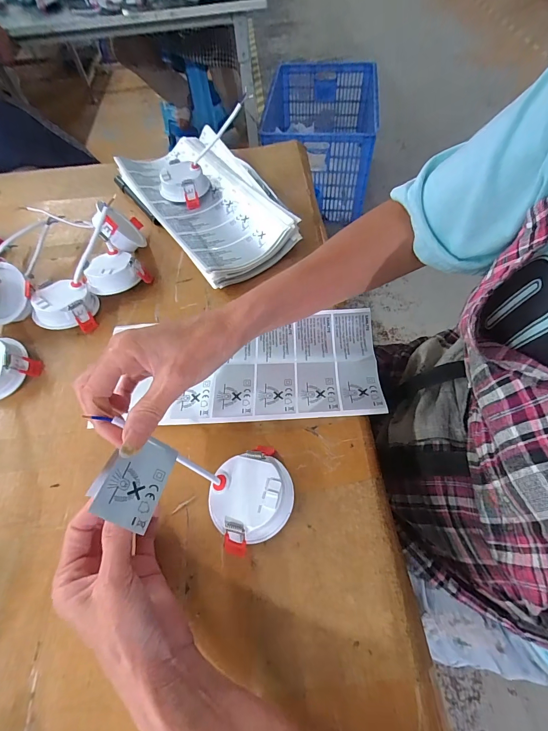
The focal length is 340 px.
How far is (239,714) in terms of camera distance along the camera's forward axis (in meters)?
0.20

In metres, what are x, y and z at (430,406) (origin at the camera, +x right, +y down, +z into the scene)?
(0.175, 0.046, 0.385)

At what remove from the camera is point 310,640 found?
250 millimetres

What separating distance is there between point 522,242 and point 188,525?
0.33 metres

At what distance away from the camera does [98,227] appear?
42.9 cm

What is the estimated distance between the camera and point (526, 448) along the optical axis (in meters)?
0.22

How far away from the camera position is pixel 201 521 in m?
0.30

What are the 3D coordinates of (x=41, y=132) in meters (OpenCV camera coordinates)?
(-0.791, -0.794, 1.175)

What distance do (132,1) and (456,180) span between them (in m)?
1.45

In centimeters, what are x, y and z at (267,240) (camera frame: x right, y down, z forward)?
(-0.9, -16.0, 44.0)

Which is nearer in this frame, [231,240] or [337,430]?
[337,430]

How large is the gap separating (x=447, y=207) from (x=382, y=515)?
0.26m

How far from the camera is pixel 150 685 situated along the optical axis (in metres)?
0.19

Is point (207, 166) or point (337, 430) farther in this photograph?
point (207, 166)

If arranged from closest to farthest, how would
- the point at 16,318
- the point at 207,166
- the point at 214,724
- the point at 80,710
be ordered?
the point at 214,724, the point at 80,710, the point at 16,318, the point at 207,166

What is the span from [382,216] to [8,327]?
1.440ft

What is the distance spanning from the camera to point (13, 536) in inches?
11.76

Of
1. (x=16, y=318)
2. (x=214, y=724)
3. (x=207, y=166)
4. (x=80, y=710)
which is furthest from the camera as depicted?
(x=207, y=166)

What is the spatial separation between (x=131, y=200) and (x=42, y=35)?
1.13m

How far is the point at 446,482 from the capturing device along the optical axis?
33.0cm

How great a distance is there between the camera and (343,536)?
28.2 centimetres

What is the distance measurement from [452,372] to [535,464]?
195 millimetres
